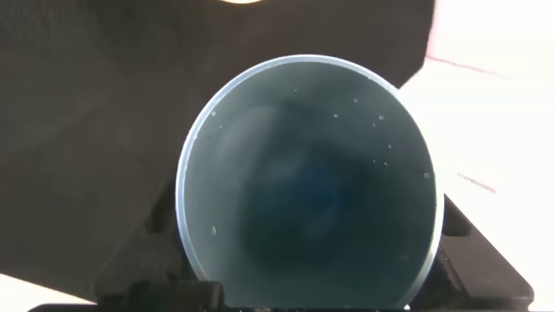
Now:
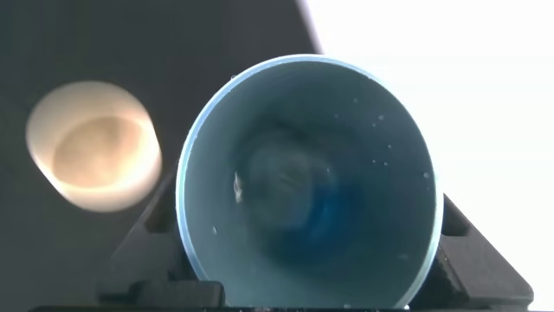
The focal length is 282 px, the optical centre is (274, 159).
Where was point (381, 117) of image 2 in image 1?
on the gripper
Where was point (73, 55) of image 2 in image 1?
out of view
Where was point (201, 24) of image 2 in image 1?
out of view
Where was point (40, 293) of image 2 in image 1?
[55, 140]
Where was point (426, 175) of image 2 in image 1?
on the gripper
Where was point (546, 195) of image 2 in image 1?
out of view
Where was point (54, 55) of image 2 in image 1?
out of view
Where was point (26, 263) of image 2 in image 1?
[34, 89]
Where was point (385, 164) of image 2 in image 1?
on the gripper
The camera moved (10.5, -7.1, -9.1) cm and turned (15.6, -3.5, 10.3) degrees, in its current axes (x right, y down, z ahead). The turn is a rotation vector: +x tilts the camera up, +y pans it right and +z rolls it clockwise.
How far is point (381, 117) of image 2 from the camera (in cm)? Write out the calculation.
Match in image 1: it moves with the camera, so can't triangulate
Depth ~ 8.6 cm
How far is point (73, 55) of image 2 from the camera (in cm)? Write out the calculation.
Match in image 1: out of view, so can't triangulate
Depth ~ 26.8 cm
